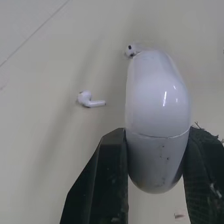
- the earbud case at pixel (156,119) max extent: 1.9 inches.
- the earbud case at pixel (156,119) width across: 0.8 inches.
- depth reading for the earbud case at pixel (156,119): 2.8 inches.
